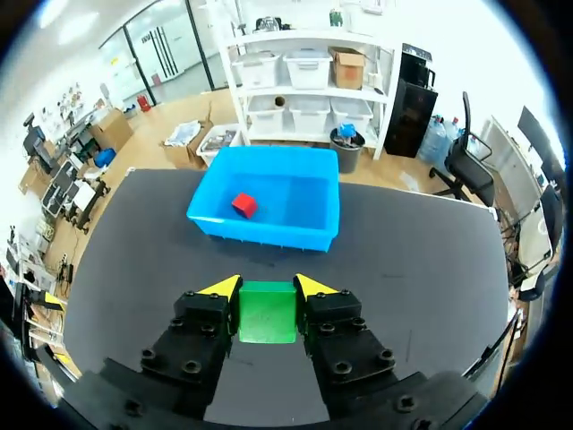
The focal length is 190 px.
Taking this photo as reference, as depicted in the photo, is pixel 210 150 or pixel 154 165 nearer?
pixel 210 150

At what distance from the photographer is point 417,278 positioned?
23.2cm

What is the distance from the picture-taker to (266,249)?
0.30 meters

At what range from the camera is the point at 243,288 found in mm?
103

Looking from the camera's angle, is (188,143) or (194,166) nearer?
(188,143)

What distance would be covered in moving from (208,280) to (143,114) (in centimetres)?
424.8

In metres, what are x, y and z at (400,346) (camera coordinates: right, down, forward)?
(0.183, 0.202, 0.177)

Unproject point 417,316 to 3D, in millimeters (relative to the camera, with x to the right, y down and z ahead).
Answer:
(219, 167, 196)

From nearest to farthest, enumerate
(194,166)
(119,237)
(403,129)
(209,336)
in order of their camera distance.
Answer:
(209,336) → (119,237) → (403,129) → (194,166)

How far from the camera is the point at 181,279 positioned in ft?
0.93

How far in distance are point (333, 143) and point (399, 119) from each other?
63.3 cm

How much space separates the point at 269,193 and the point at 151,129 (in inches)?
114.96

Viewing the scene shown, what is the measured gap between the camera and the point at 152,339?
0.712ft

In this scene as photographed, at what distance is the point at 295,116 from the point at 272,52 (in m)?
0.58

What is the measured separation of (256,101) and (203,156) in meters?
0.62

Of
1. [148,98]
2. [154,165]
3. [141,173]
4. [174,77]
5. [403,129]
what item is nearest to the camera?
[141,173]

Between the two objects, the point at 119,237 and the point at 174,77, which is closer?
the point at 119,237

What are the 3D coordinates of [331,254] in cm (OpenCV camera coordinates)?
(8.6, 7.1, 28.1)

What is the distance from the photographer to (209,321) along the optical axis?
73mm

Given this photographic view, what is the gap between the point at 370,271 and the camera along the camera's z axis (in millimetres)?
256

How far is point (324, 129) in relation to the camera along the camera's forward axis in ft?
4.34

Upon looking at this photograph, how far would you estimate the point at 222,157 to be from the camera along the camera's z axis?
0.36 m

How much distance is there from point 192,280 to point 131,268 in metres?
0.16
